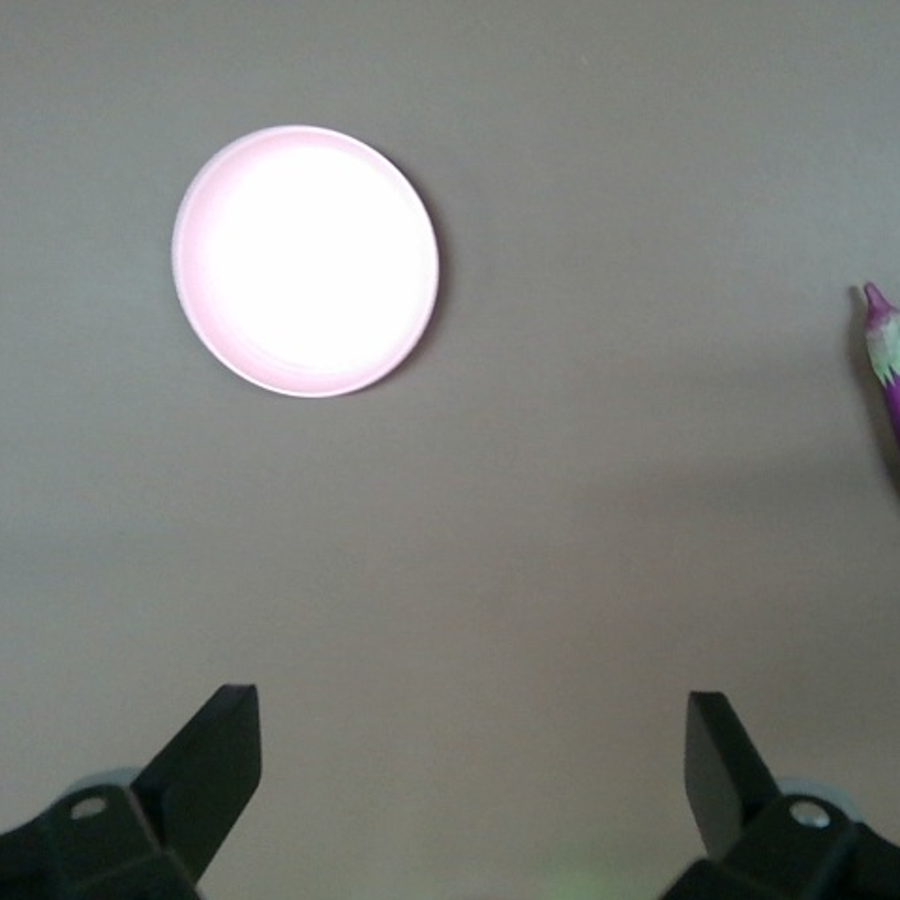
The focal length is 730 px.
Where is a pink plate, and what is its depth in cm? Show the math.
Pixel: (302, 239)
Edge pixels: (305, 126), (305, 396)
Apparent size = 396 − 126 = 270 px
Real size ≈ 19.9 cm
Distance from the camera = focal length × real size / apparent size = 730 × 19.9 / 270 = 53.8 cm
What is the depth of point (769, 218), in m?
0.56
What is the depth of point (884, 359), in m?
0.55
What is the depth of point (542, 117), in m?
0.55
